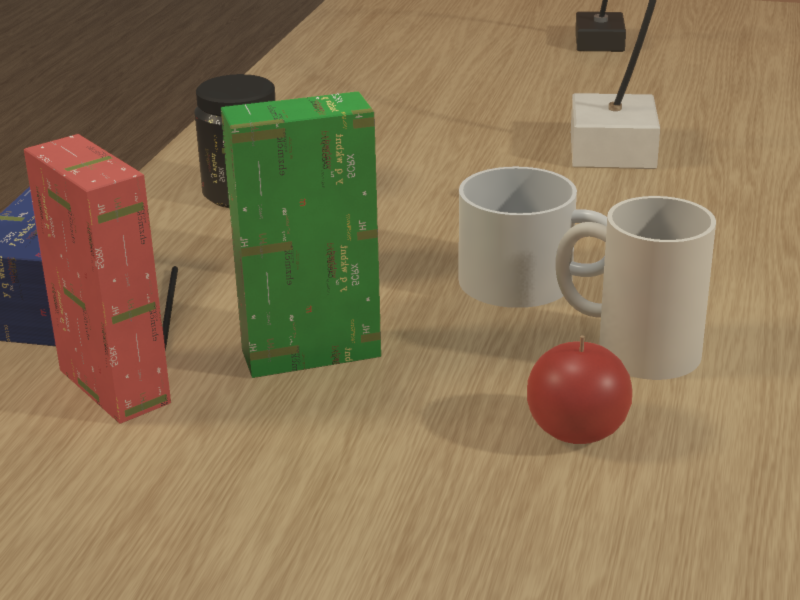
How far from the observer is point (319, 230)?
0.87 meters

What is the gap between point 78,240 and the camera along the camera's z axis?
0.82m

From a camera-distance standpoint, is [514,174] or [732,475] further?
[514,174]

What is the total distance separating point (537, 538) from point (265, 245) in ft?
0.85

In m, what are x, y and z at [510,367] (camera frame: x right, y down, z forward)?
(0.075, 0.046, 0.917)

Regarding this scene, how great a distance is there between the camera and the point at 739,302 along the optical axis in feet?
3.25

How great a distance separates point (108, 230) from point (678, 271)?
0.36m

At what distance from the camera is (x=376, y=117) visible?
1.33 m

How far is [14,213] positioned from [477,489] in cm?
41.6

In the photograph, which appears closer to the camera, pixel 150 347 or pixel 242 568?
pixel 242 568

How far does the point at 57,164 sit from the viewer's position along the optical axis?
82.0 cm

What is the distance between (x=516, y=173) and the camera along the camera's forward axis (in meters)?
1.03

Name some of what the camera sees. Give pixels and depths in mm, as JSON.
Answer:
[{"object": "box", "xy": [304, 231], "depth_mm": 869}]

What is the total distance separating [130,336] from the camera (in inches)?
33.22

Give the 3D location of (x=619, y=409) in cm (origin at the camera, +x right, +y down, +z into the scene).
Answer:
(13.2, 6.6, 81.1)

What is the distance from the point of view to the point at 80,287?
84.2 cm

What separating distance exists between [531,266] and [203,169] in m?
0.32

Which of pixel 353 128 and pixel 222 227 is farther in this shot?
pixel 222 227
